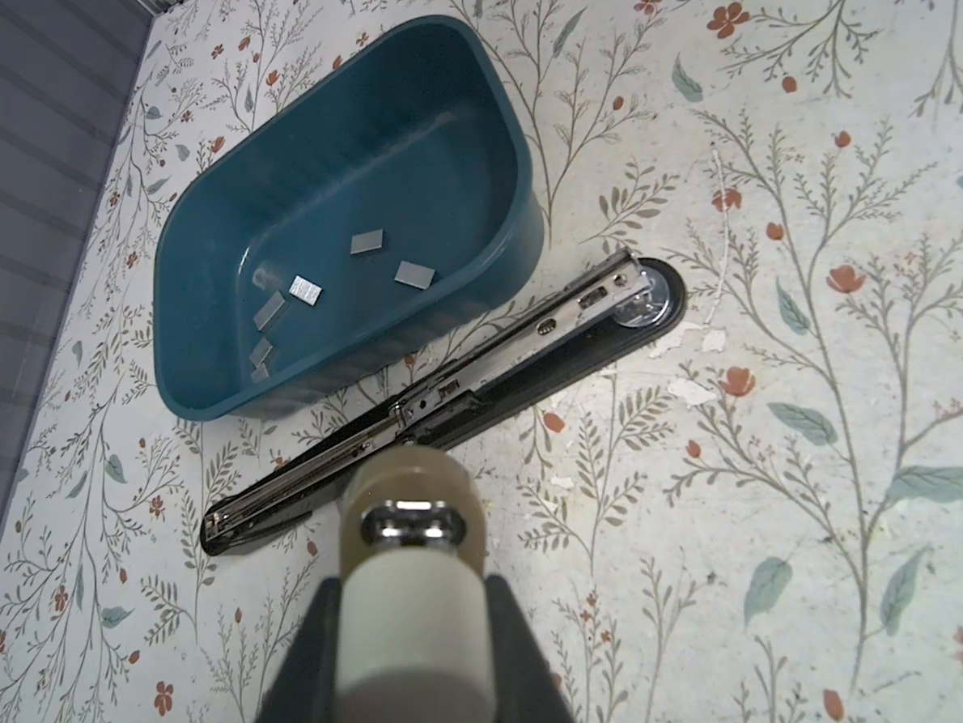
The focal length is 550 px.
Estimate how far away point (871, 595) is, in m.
0.19
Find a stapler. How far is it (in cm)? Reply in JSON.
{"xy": [556, 350], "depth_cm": 25.9}
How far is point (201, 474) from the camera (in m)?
0.37
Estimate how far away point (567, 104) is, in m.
0.32
